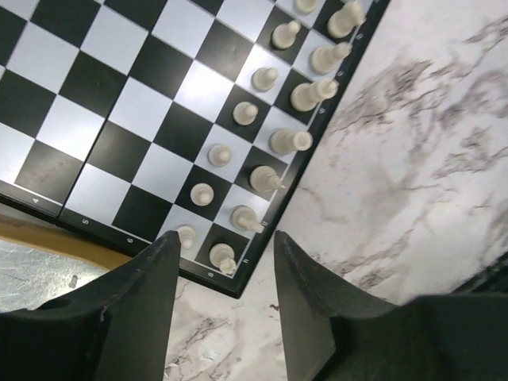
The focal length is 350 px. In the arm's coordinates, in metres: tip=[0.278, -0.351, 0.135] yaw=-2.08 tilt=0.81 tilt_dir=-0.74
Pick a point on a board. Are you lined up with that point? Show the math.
Board: at (72, 95)
Going straight down, the gripper lands at: (197, 209)
Error right in the image ≈ -0.079 m
Error up in the image ≈ 0.075 m
Image right, in the arm's axes = (cos(yaw), sin(yaw)) = (cos(-2.08), sin(-2.08)) = (-0.487, -0.873)
Image up, in the arm's axes = (-sin(yaw), cos(yaw)) = (0.873, -0.487)
Move = error right × image right + error up × image up = -0.079 × (-0.487, -0.873) + 0.075 × (0.873, -0.487) = (0.104, 0.032) m
New position = tip + move = (0.278, -0.351) + (0.104, 0.032) = (0.382, -0.319) m
Length of the move = √(0.104² + 0.032²) = 0.109 m
Lined up (within 0.02 m)? 0.109 ≥ 0.02, so no
